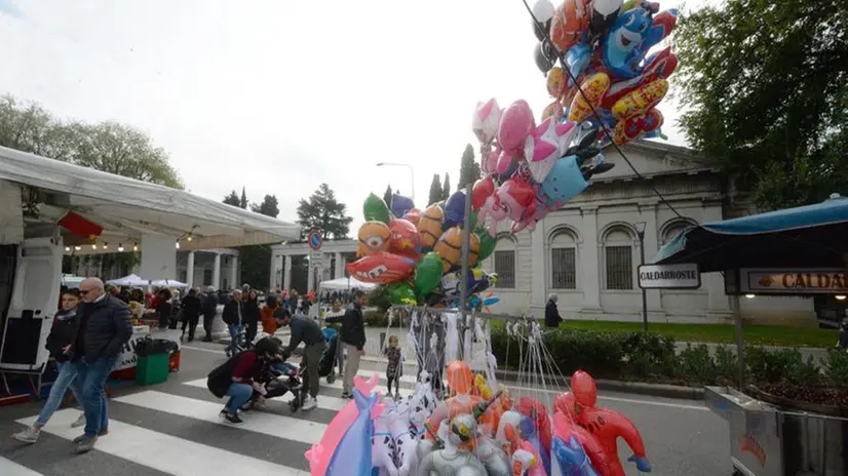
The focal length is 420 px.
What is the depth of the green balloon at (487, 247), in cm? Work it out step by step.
Edges: (482, 229), (482, 261)
Actual size ≈ 31.9 cm
Apparent size = 261 - 229 = 32 px
Depth = focal length × actual size / apparent size = 420 × 31.9 / 32 = 418.7 cm
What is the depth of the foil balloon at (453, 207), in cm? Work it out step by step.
Edges: (455, 191), (454, 226)
Actual size ≈ 34.0 cm
Apparent size = √((455 - 454)² + (226 - 191)²) = 35 px
Depth = focal length × actual size / apparent size = 420 × 34.0 / 35 = 408.0 cm
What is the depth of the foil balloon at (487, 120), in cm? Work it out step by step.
Edges: (493, 97), (481, 143)
Actual size ≈ 40.5 cm
Apparent size = √((493 - 481)² + (143 - 97)²) = 48 px
Depth = focal length × actual size / apparent size = 420 × 40.5 / 48 = 354.4 cm
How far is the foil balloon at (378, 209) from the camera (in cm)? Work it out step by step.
Edges: (372, 192), (372, 220)
Actual size ≈ 29.0 cm
Apparent size = 220 - 192 = 28 px
Depth = focal length × actual size / apparent size = 420 × 29.0 / 28 = 435.0 cm
